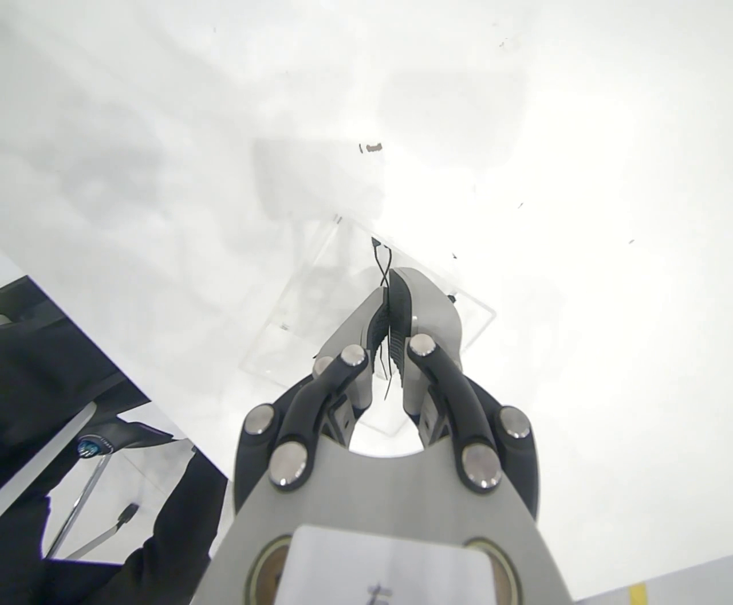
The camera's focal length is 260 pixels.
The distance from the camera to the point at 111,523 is 1148 mm.
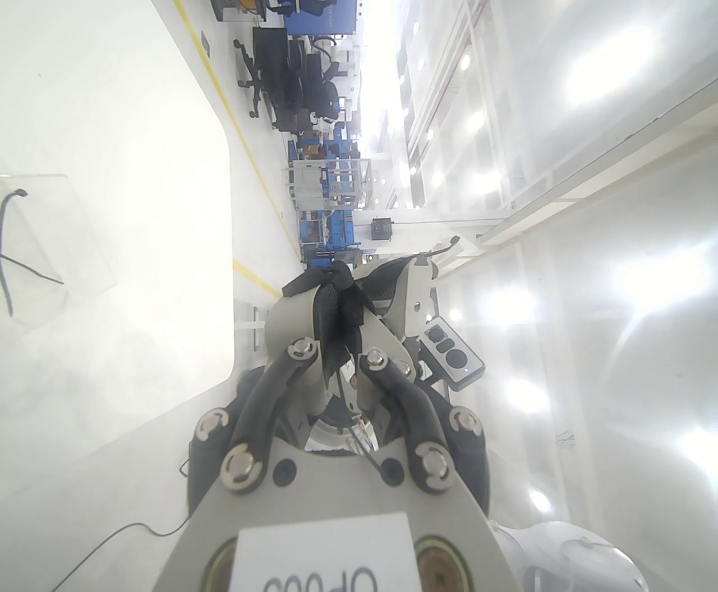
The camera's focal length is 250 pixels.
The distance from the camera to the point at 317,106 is 3358 mm.
